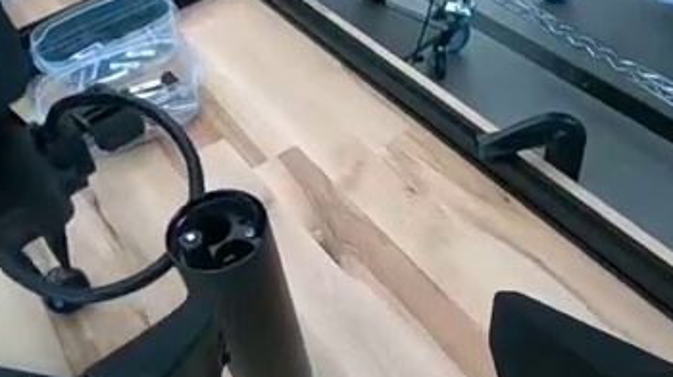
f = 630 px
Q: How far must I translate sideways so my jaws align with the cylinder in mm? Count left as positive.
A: 41
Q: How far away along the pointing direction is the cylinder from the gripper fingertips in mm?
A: 104
